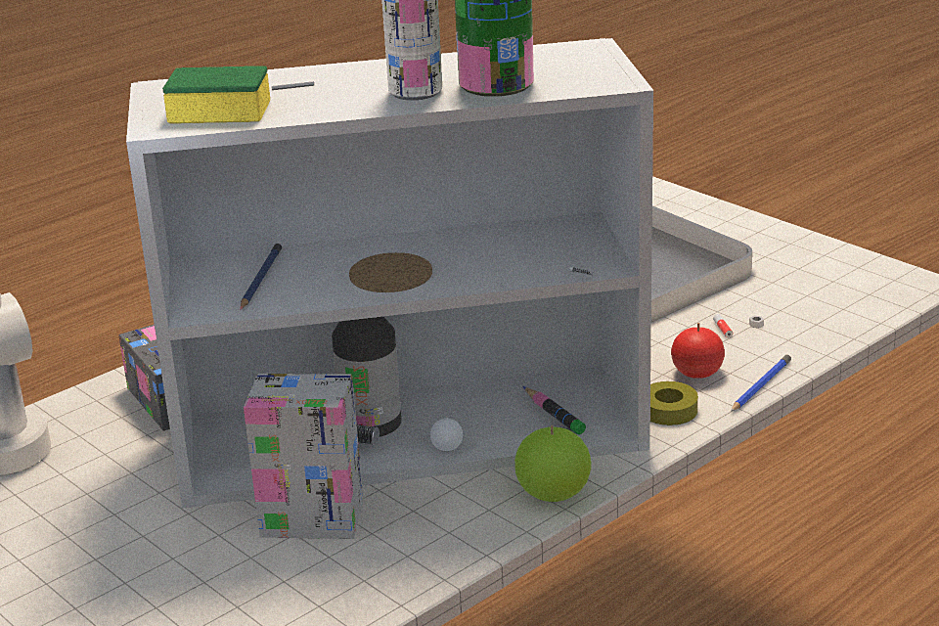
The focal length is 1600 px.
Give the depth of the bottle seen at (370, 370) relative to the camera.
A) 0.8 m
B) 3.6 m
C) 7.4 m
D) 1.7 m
D
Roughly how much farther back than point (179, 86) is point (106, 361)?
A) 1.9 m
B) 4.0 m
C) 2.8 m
A
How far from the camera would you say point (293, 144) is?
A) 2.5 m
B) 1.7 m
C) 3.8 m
B
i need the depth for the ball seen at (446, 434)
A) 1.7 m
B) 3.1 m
A
